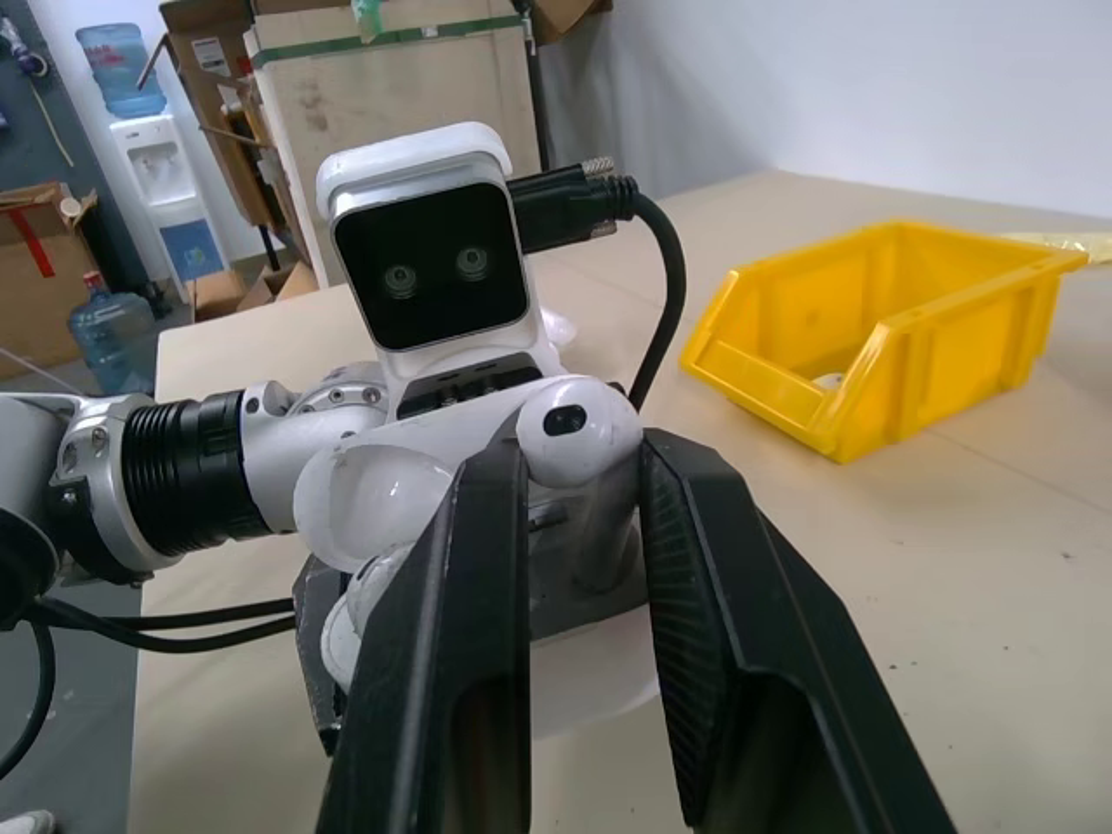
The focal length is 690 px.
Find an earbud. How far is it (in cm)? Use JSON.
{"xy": [574, 426], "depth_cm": 9.4}
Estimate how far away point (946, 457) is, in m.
0.353
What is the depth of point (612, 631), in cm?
10.7
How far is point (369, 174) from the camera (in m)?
0.150
